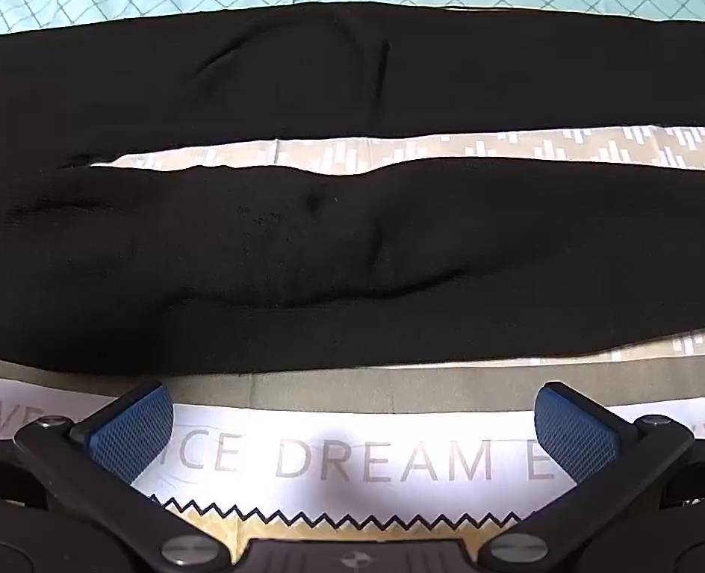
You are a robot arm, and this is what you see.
does the spot at (593, 296) exceed 40 cm in distance from the camera
No

Tell me the distance between the spot at (412, 252) and the spot at (593, 296).
8.8 cm

Which object has the greater depth, the spot at (505, 311) or the spot at (136, 175)?
The spot at (136, 175)

Say the depth of the spot at (434, 323).
24.9 cm

